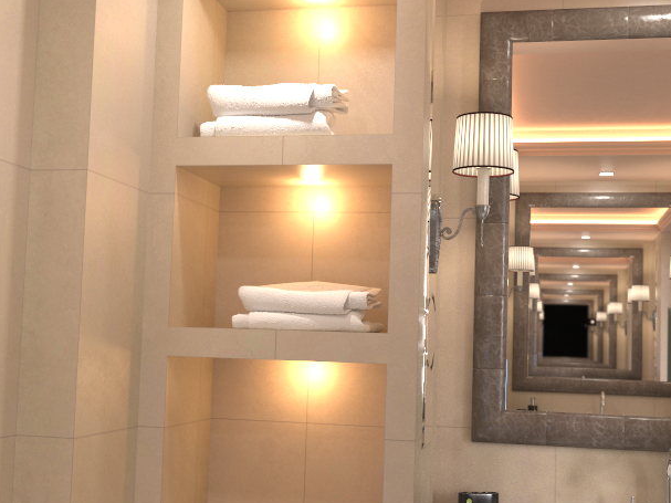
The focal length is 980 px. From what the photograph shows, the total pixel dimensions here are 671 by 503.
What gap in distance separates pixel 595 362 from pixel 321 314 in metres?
0.86

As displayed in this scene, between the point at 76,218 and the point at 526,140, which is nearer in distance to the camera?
the point at 76,218

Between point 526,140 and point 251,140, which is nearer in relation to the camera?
point 251,140

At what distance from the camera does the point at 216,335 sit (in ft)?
8.66

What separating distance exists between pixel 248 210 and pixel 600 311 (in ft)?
3.64

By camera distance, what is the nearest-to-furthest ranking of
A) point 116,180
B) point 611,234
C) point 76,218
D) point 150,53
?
point 76,218, point 116,180, point 150,53, point 611,234

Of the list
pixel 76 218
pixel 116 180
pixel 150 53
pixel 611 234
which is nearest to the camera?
pixel 76 218

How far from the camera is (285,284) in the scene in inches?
110

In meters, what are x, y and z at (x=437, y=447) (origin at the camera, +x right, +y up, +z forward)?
(0.31, -0.60, 2.97)

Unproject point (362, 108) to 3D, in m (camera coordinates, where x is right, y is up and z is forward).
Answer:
(0.08, 0.43, 3.00)

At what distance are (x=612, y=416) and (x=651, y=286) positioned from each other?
39 centimetres

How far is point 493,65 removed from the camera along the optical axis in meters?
3.01

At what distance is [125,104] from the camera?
2.57 meters

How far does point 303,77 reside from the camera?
10.0 feet

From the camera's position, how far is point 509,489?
2917mm

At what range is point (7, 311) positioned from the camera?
2.29 m

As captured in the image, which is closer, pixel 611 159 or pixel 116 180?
pixel 116 180

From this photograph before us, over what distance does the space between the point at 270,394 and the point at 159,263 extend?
57cm

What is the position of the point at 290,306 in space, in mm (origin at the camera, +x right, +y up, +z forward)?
(-122, -150, 2645)

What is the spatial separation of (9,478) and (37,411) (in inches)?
6.5

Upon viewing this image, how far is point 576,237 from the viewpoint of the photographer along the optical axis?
9.61ft

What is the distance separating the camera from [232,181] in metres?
2.96

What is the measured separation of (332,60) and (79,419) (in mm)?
1359
